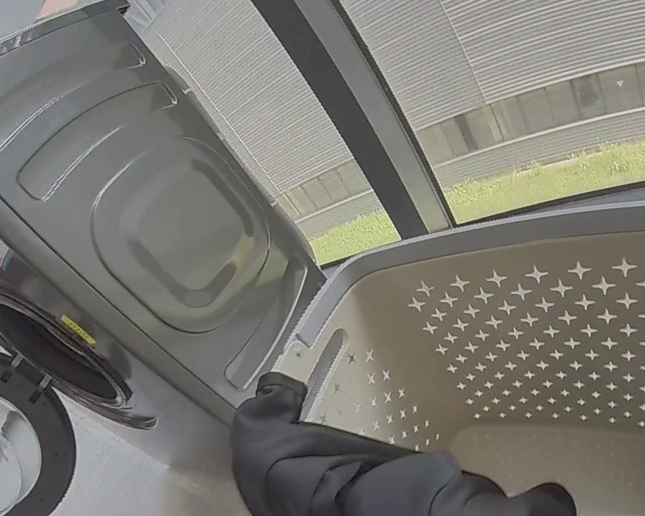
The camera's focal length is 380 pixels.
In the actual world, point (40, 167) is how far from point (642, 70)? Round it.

~94 centimetres

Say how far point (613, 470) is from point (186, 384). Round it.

About 59 centimetres apart.

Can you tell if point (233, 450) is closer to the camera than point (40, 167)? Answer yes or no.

yes

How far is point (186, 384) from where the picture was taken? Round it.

Point (186, 384) sits about 49 centimetres away.

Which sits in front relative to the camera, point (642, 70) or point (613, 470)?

Closer: point (613, 470)

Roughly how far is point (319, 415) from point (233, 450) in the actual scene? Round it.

That's roughly 12 centimetres.

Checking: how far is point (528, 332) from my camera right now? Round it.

It's roughly 38 centimetres from the lens.

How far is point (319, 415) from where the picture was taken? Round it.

I'd estimate 37 centimetres.

